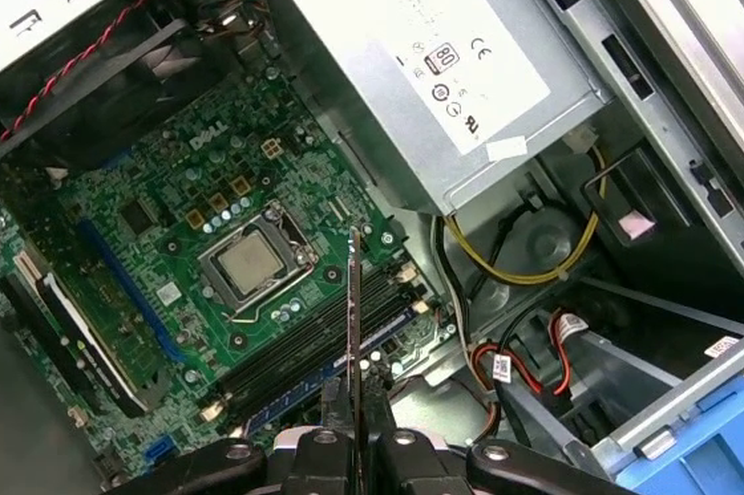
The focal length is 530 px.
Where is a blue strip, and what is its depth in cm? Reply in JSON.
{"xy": [85, 226], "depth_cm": 33.3}
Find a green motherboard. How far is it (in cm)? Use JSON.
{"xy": [185, 255], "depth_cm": 34.4}
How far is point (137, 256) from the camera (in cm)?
34.4
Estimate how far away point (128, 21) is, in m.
0.202
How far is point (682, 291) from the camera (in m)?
0.264
